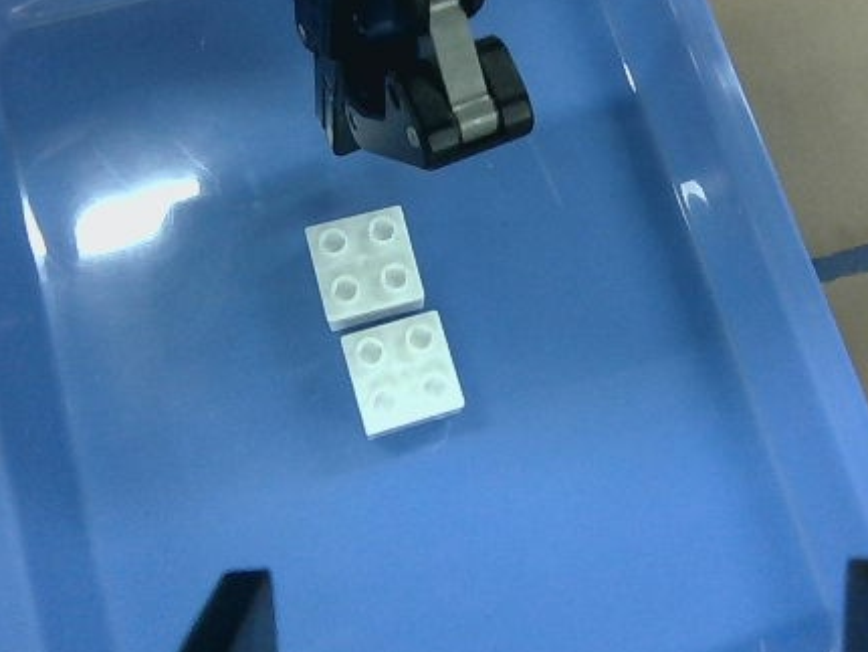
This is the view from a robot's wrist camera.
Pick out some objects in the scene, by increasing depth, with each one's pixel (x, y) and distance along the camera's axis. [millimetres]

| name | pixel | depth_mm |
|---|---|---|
| white square block | [402, 374] | 292 |
| white square block | [364, 265] | 298 |

